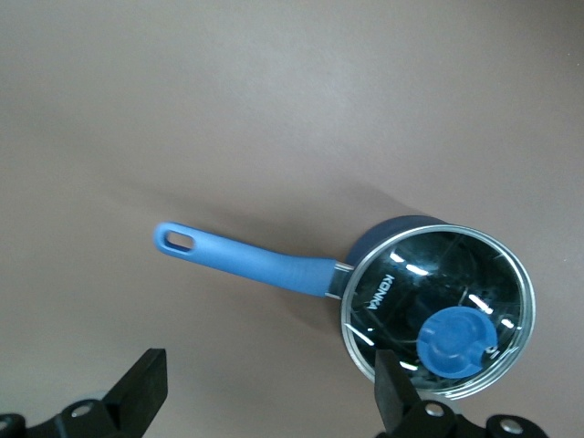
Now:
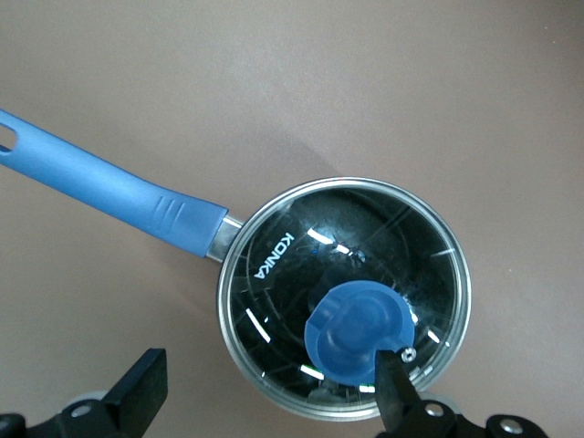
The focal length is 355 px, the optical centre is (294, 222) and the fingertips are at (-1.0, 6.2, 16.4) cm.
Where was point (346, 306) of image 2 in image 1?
[443, 325]
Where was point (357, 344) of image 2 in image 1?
[454, 349]
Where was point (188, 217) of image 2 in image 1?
[311, 272]
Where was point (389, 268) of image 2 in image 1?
[467, 289]
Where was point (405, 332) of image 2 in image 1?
[490, 337]
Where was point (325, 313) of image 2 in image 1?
[429, 331]
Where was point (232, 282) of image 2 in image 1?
[350, 313]
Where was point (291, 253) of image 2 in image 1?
[394, 289]
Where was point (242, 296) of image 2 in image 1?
[358, 321]
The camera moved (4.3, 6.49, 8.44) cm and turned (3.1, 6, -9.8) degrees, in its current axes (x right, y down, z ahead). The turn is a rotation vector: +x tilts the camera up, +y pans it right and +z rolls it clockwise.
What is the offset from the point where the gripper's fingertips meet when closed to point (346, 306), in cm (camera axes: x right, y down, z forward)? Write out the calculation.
Match in image 1: (443, 325)
Lens distortion: small
Without the rotation = (443, 325) rotated by (-3.1, -6, 9.8) degrees = (383, 363)
Disparity in y = 363 - 306 = 57 px
Pixels from centre = 363 - 222 = 141 px
Depth = (focal length * move down - pixels from centre * move ahead) / disparity = (355 * 6.49 - 141 * 8.44) / 57 = (2303.95 - 1190.04) / 57 = 1113.91 / 57 = 19.5 cm
Right of the camera = (x - centre x) * depth / focal length = (346 - 294) * 19.5 / 355 = 2.9 cm
Down from the camera = (y - centre y) * depth / focal length = (306 - 222) * 19.5 / 355 = 4.6 cm
Offset = (right, down, depth) - fingertips = (2.9, 4.6, 19.5) - (-1.0, 6.2, 16.4) = (3.9, -1.6, 3.1) cm
Would closing now pinch that exact spot? no
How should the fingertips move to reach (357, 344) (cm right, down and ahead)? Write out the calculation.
Match in image 1: (454, 349)
Lens distortion: small
Without the rotation = (454, 349) rotated by (-3.1, -6, 9.8) degrees = (390, 388)
Disparity in y = 388 - 344 = 44 px
Pixels from centre = 388 - 222 = 166 px
Depth = (focal length * move down - pixels from centre * move ahead) / disparity = (355 * 6.49 - 166 * 8.44) / 44 = (2303.95 - 1401.04) / 44 = 902.91 / 44 = 20.5 cm
Right of the camera = (x - centre x) * depth / focal length = (357 - 294) * 20.5 / 355 = 3.6 cm
Down from the camera = (y - centre y) * depth / focal length = (344 - 222) * 20.5 / 355 = 7.0 cm
Offset = (right, down, depth) - fingertips = (3.6, 7.0, 20.5) - (-1.0, 6.2, 16.4) = (4.6, 0.8, 4.1) cm
Would closing now pinch that exact spot? no
